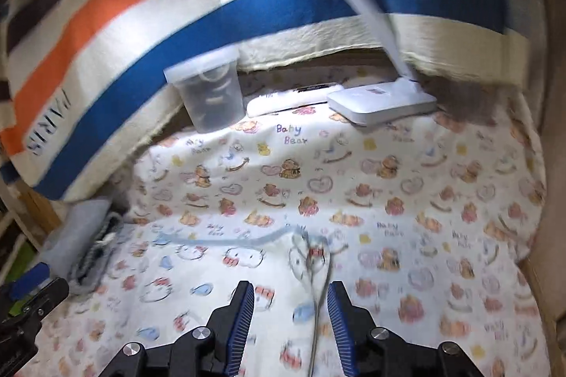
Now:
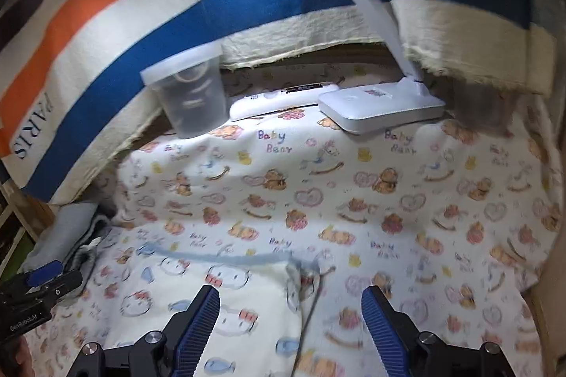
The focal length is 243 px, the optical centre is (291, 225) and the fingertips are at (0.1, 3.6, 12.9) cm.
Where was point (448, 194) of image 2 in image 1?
[443, 177]
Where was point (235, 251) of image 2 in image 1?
[252, 237]
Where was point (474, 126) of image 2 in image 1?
[462, 117]
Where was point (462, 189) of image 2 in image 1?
[454, 173]
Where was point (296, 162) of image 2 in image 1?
[310, 152]
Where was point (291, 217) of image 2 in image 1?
[303, 204]
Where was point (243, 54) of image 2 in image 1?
[260, 58]
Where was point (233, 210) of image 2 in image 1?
[249, 200]
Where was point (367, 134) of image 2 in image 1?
[373, 126]
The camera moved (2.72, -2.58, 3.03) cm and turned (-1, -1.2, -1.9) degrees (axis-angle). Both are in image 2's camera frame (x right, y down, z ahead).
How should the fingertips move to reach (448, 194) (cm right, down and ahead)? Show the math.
Same point in image 1: (443, 177)
Lens distortion: too large to triangulate
Estimated depth: about 25.1 cm
Right of the camera: about 19.2 cm
Down from the camera: about -3.9 cm
Offset = (right, down, depth) - fingertips = (19.2, -3.9, 25.1) - (0.1, 3.6, 12.9) = (19.1, -7.5, 12.2) cm
Would closing now pinch that exact spot? no
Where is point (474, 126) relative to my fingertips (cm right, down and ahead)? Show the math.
Same point in image 1: (462, 117)
Lens distortion: too large to triangulate
Estimated depth: about 19.0 cm
Right of the camera: about 19.8 cm
Down from the camera: about -10.7 cm
Offset = (right, down, depth) - fingertips = (19.8, -10.7, 19.0) - (0.1, 3.6, 12.9) = (19.7, -14.3, 6.1) cm
Would closing now pinch that exact spot? no
